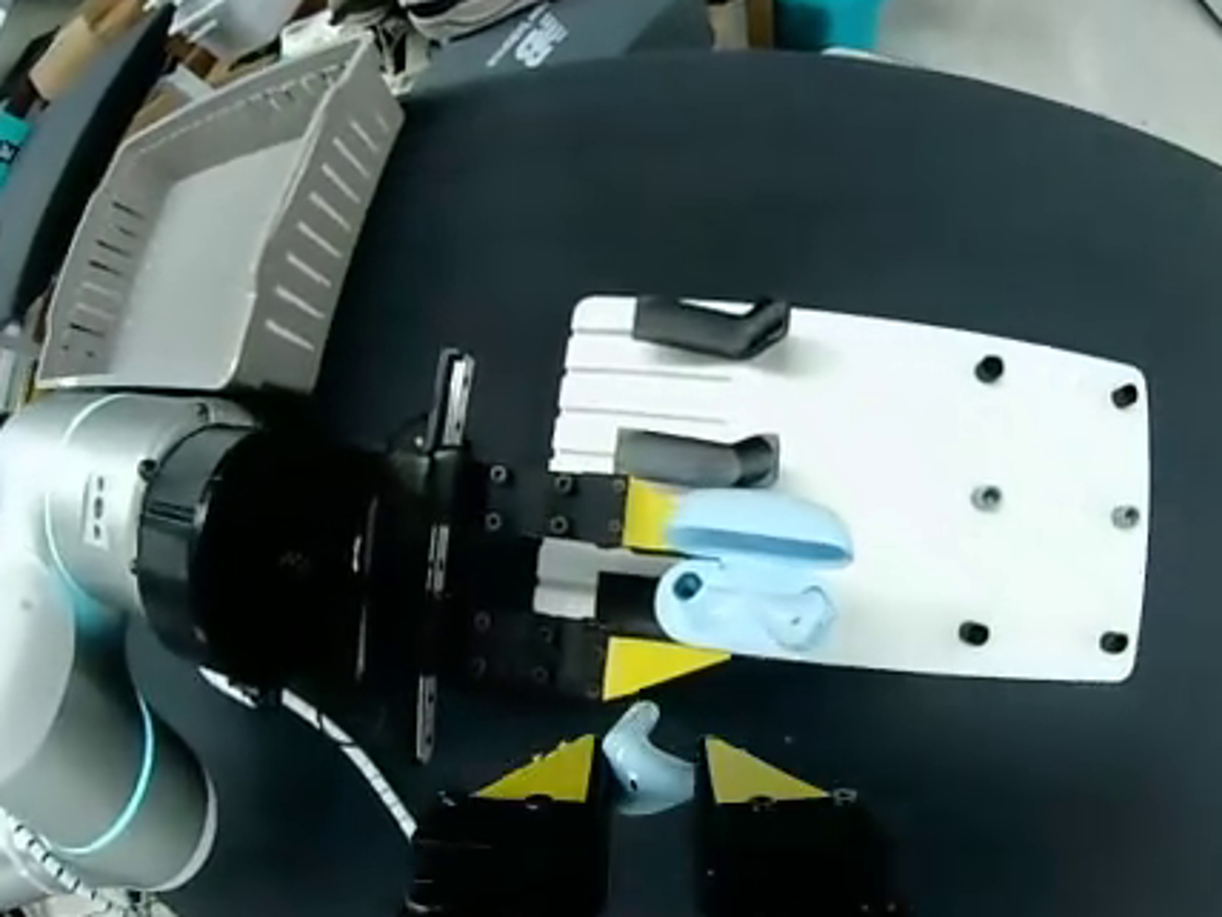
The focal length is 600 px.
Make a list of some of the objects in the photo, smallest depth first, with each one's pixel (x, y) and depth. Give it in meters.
- white plastic board: [992, 495], 0.237 m
- gray plastic crate: [215, 247], 0.360 m

